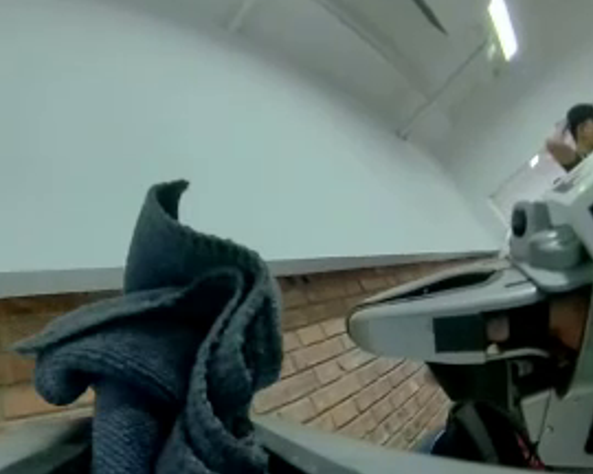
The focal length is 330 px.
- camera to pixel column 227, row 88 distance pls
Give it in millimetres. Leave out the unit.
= 1158
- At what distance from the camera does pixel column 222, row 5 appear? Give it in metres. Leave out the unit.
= 1.563
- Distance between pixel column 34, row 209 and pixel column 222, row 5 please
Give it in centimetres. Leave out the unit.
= 165.8
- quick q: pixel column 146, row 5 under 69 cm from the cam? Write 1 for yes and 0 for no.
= 0
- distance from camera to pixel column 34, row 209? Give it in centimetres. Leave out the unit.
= 39.7
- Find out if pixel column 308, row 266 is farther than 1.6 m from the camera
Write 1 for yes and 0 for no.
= 0
